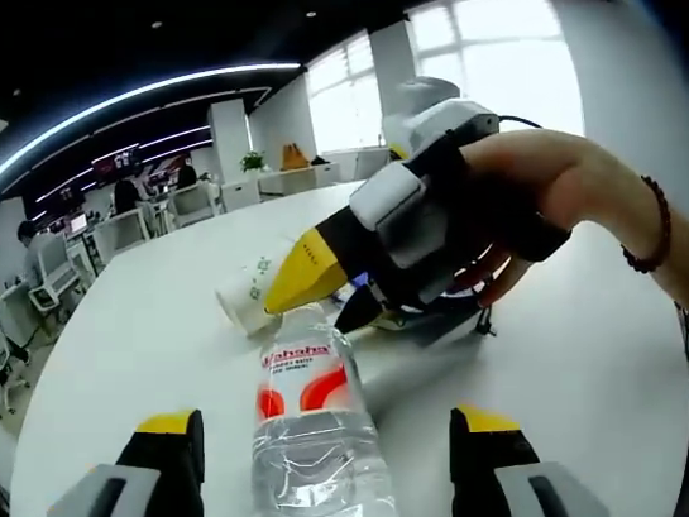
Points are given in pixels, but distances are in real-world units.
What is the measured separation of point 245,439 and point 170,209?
10.277ft

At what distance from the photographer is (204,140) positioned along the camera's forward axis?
5029 millimetres

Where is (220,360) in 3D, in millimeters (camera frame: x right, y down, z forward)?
(-110, 88, 204)

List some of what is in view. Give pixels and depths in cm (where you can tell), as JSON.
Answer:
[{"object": "dark beaded bracelet", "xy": [664, 226]}, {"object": "clear plastic water bottle", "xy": [314, 455]}, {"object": "white paper cup", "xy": [249, 293], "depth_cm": 22.1}, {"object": "white table", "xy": [135, 346], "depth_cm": 22.5}]

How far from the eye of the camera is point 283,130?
5033mm

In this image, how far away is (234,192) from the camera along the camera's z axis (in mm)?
3039

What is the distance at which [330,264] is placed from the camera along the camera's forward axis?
127 mm

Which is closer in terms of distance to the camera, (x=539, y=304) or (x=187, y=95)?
(x=539, y=304)

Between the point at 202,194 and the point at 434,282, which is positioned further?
the point at 202,194

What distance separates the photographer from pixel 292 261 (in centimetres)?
13.8

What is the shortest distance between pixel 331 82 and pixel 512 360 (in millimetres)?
4544

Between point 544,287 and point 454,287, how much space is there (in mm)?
170

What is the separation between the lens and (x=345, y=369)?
118 millimetres

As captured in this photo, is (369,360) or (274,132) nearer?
(369,360)

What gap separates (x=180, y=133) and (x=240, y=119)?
1.407 metres

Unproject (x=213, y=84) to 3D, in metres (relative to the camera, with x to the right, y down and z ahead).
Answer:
(-2.352, -3.323, 3.719)

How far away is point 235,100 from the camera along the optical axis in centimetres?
487.3

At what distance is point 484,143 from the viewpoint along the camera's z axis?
0.412 ft
